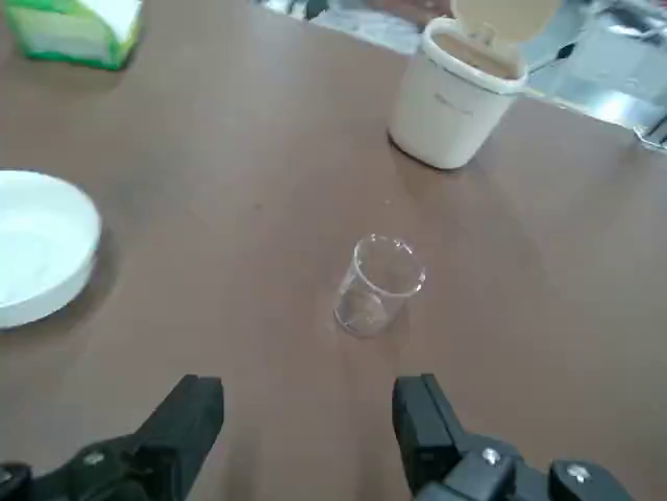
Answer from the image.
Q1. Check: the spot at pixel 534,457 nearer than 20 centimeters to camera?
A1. No

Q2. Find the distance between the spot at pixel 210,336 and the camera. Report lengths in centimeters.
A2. Roughly 30.8 centimeters.

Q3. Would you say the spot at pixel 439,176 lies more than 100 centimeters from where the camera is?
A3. No

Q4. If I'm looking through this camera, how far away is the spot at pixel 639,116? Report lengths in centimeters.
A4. 245.1 centimeters or so.

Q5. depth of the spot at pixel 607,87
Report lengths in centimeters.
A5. 233.3 centimeters.

